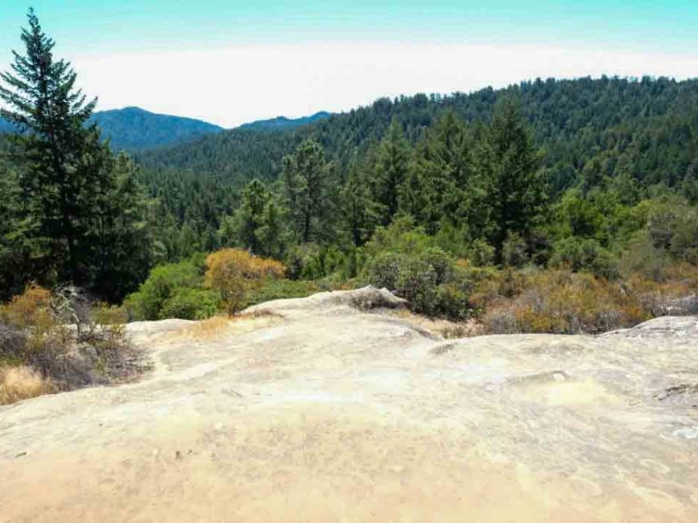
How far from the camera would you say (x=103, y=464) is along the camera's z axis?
5422 mm

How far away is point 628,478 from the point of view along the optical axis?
5373 millimetres

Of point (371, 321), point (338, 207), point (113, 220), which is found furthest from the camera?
point (338, 207)

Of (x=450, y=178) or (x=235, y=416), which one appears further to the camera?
(x=450, y=178)

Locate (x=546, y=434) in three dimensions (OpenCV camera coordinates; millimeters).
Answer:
(2472, 2166, 6326)

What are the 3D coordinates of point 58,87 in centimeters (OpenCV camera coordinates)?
(-1427, -854, 2444)

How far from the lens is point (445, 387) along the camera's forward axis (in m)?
8.00

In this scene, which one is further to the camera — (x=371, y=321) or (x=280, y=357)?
(x=371, y=321)

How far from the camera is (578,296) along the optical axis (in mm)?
14971

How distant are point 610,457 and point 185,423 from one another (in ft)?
16.5

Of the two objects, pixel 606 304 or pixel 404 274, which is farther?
pixel 404 274

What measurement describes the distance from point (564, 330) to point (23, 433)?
41.5 feet

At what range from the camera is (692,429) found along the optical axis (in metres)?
6.23

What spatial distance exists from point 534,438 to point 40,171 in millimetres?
26938

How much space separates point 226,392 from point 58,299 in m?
8.11

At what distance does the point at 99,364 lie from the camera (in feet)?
34.4

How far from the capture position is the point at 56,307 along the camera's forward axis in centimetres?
1215

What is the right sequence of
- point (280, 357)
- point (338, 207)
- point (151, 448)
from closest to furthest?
point (151, 448) < point (280, 357) < point (338, 207)

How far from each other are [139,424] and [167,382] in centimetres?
367

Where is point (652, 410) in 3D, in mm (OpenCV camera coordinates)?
(4243, 2079, 7097)

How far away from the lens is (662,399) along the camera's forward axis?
7454 mm

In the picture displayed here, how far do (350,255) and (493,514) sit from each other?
25859 mm

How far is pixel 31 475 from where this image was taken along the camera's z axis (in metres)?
5.28
